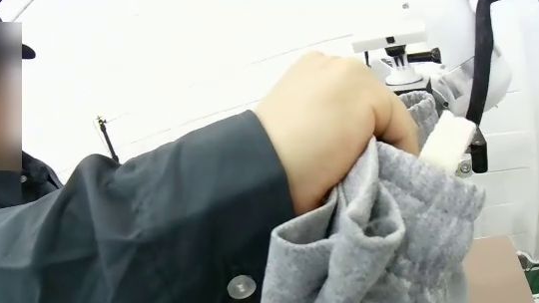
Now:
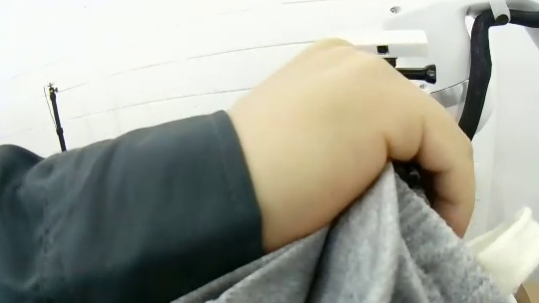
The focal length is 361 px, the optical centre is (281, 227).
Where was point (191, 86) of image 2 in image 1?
[232, 98]
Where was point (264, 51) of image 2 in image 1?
[294, 54]
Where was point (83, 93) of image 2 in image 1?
[131, 120]
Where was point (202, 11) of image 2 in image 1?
[228, 26]
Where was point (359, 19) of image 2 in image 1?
[379, 7]
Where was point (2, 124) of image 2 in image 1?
[59, 158]
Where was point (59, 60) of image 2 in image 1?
[102, 93]
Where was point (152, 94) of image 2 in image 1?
[197, 111]
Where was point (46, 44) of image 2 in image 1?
[86, 80]
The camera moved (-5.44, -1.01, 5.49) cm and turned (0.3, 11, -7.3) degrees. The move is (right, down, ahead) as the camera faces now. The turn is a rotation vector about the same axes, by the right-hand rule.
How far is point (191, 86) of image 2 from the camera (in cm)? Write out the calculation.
Match in image 1: (232, 98)
Lens distortion: too large to triangulate
Estimated depth ≈ 162.6 cm
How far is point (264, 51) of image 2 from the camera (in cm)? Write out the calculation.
Match in image 1: (294, 54)
Lens distortion: too large to triangulate
Estimated depth ≈ 152.6 cm
